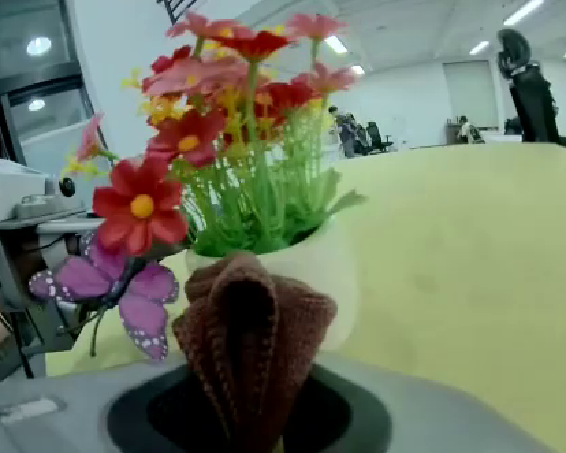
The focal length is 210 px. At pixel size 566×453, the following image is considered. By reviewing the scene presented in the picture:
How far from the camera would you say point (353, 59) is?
407.2 cm

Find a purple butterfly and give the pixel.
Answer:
(108, 288)

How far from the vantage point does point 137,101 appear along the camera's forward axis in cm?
186.0

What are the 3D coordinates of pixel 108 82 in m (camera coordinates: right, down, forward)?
(-1.831, -1.643, 1.550)

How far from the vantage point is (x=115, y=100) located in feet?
5.404

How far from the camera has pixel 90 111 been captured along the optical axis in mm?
1605

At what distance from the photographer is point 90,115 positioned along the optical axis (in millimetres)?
1628

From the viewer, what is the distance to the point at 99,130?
170.0 cm

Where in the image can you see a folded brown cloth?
(248, 340)

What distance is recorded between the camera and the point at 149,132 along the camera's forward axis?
6.645 ft

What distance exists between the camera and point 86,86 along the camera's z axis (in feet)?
4.766
